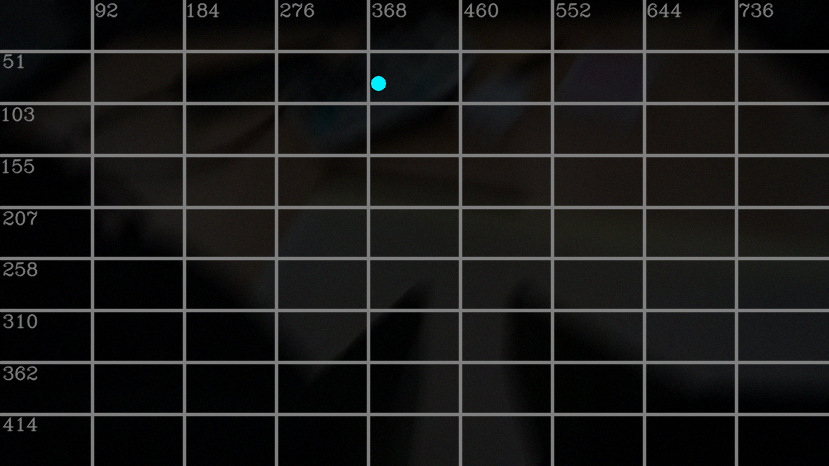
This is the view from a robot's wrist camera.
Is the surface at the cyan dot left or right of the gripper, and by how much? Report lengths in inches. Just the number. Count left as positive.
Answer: 1.8
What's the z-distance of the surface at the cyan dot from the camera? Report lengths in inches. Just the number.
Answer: 14.1
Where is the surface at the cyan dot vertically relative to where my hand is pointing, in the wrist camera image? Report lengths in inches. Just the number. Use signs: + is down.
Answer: -2.2
